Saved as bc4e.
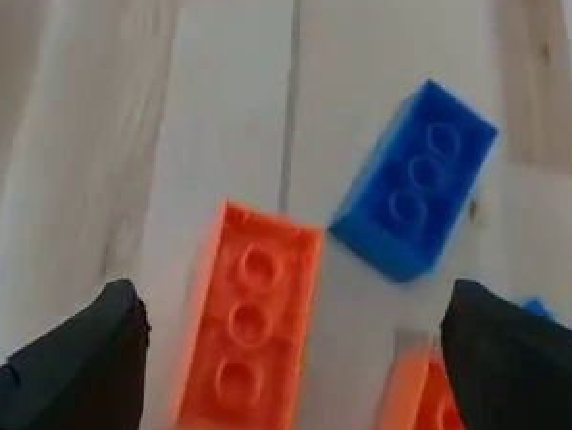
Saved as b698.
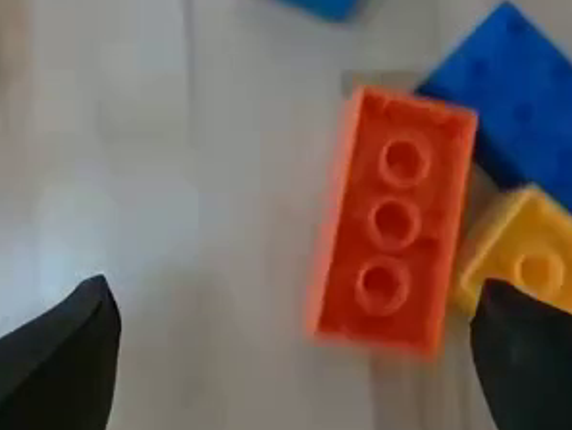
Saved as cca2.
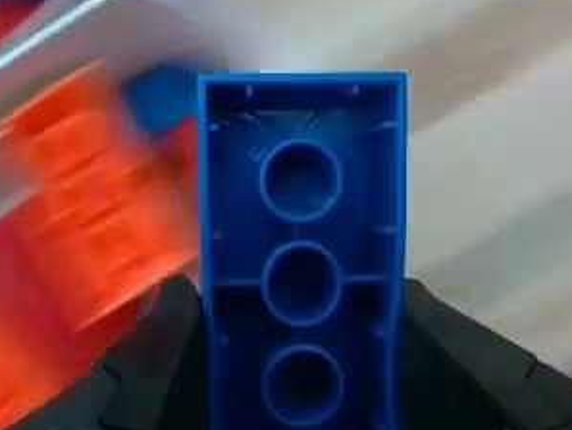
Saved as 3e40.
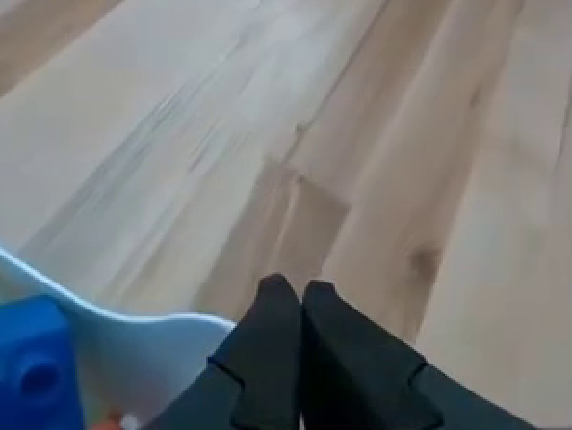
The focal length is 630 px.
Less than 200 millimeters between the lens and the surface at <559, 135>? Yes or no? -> no
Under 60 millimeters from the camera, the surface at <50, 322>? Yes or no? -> no
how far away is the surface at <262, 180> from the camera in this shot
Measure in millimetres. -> 247 millimeters
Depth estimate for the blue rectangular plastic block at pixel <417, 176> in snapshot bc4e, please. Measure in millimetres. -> 216 millimeters
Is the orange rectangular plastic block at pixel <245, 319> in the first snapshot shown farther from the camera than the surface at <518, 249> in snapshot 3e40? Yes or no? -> no
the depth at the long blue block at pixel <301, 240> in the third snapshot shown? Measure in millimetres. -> 101 millimeters
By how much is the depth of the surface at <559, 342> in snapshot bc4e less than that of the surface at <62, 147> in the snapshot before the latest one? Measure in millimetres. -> 84 millimeters
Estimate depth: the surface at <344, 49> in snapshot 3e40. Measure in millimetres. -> 314 millimeters
